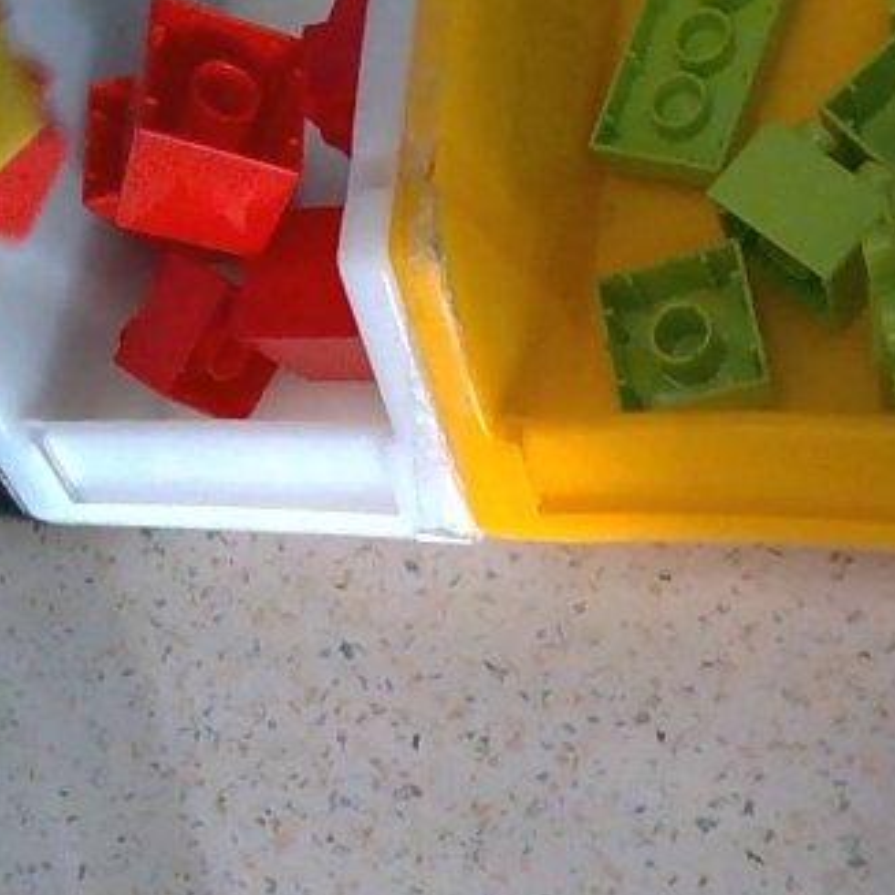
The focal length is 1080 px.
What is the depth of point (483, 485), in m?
0.211
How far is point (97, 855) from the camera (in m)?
0.281
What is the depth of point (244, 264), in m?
0.248
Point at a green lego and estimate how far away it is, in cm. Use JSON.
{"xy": [685, 86], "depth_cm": 24.1}
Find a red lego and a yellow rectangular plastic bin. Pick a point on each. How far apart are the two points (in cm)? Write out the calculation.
Red lego: pixel (179, 348), depth ~ 25.3 cm
Yellow rectangular plastic bin: pixel (507, 225), depth ~ 20.4 cm
Difference in the image plane ~ 8.2 cm
Depth difference = 25.3 - 20.4 = 4.9 cm
Total distance = sqrt(difference in the image plane**2 + depth difference**2) = sqrt(8.2**2 + 4.9**2) = 9.6 cm
